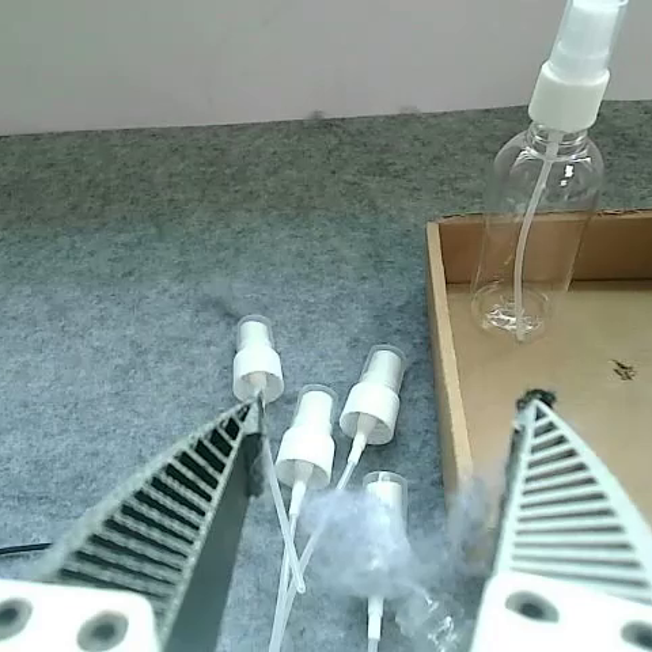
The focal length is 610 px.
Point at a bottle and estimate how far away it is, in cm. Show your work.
Location: (548, 170)
Endpoints: (500, 151), (602, 179)
Size in the image = sqrt((602 - 500)^2 + (179 - 151)^2) = 106 px
Actual size: about 3.9 cm
Depth = focal length * actual size / size in the image = 610 * 3.9 / 106 = 22.4 cm
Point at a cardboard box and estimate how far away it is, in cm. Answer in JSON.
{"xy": [626, 352], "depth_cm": 27.5}
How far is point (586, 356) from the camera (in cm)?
27.6
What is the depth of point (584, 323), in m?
0.288
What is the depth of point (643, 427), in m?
0.251
